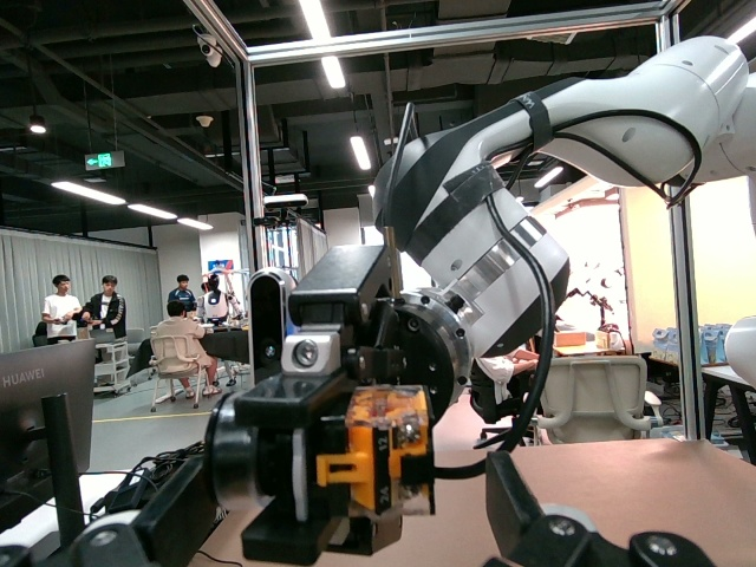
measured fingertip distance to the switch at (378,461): 4.0 centimeters
